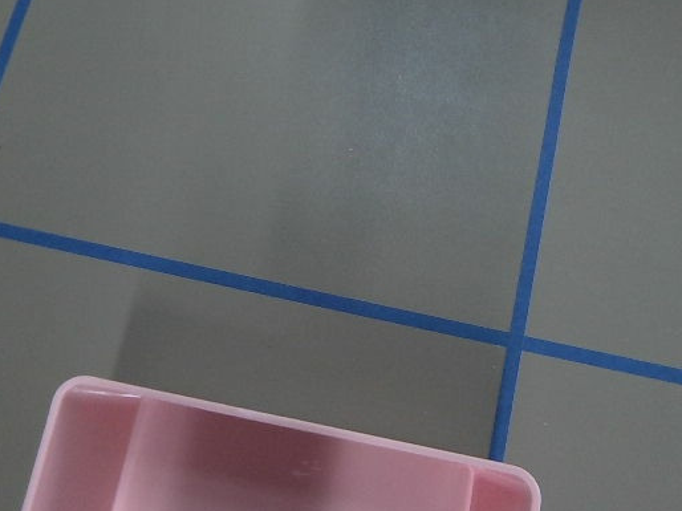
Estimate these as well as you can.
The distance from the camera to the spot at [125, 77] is 18 in.
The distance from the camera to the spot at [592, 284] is 16 in.
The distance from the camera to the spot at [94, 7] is 18 in.
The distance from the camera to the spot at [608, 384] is 16 in.
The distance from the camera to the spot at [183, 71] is 18 in.
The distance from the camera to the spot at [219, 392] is 16 in.
